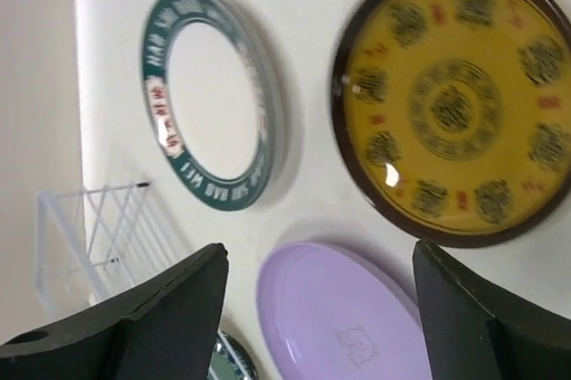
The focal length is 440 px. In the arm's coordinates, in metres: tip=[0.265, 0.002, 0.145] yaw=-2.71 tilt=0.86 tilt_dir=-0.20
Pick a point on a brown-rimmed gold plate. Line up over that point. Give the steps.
Brown-rimmed gold plate: at (462, 101)
Where the gripper would land: (486, 159)
Gap right in the image ≈ -0.017 m
Gap up in the image ≈ 0.029 m
Image right, in the arm's axes = (cos(yaw), sin(yaw)) = (cos(-2.71), sin(-2.71)) = (-0.908, -0.418)
Image up, in the arm's axes = (-sin(yaw), cos(yaw)) = (0.418, -0.908)
Move = gap right × image right + gap up × image up = -0.017 × (-0.908, -0.418) + 0.029 × (0.418, -0.908) = (0.028, -0.019) m
Target = tip + move = (0.265, 0.002) + (0.028, -0.019) = (0.293, -0.017) m
Length of the move = √(0.028² + (-0.019)²) = 0.034 m
Lined up before the move (within 0.02 m)? 0.034 ≥ 0.02, so no
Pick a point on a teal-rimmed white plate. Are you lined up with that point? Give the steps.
Teal-rimmed white plate: at (210, 112)
Where the gripper would land: (486, 159)
Gap right in the image ≈ -0.240 m
Gap up in the image ≈ -0.007 m (measured parallel to the ground, though from here the point appears above the landing spot)
Image right, in the arm's axes = (cos(yaw), sin(yaw)) = (cos(-2.71), sin(-2.71)) = (-0.908, -0.418)
Image up, in the arm's axes = (-sin(yaw), cos(yaw)) = (0.418, -0.908)
Move = gap right × image right + gap up × image up = -0.240 × (-0.908, -0.418) + (-0.007) × (0.418, -0.908) = (0.215, 0.107) m
Target = tip + move = (0.265, 0.002) + (0.215, 0.107) = (0.480, 0.109) m
Length of the move = √(0.215² + 0.107²) = 0.240 m
Lined up (within 0.02 m)? 0.240 ≥ 0.02, so no
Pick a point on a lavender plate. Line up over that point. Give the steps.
Lavender plate: at (350, 347)
Where the gripper would land: (486, 159)
Gap right in the image ≈ -0.096 m
Gap up in the image ≈ -0.186 m
Image right, in the arm's axes = (cos(yaw), sin(yaw)) = (cos(-2.71), sin(-2.71)) = (-0.908, -0.418)
Image up, in the arm's axes = (-sin(yaw), cos(yaw)) = (0.418, -0.908)
Move = gap right × image right + gap up × image up = -0.096 × (-0.908, -0.418) + (-0.186) × (0.418, -0.908) = (0.009, 0.209) m
Target = tip + move = (0.265, 0.002) + (0.009, 0.209) = (0.274, 0.211) m
Length of the move = √(0.009² + 0.209²) = 0.209 m
Lined up before the move (within 0.02 m)? 0.209 ≥ 0.02, so no
